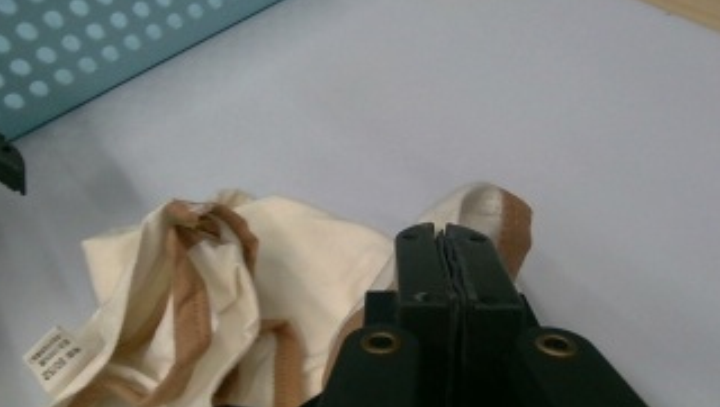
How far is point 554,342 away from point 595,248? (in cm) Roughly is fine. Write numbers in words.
Fifteen centimetres.
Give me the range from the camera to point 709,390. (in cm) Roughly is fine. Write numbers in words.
Sixteen centimetres.
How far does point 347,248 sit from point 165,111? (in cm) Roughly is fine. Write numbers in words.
Seventeen centimetres.
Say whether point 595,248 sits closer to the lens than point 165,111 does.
Yes.
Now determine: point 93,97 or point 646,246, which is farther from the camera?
Point 93,97.
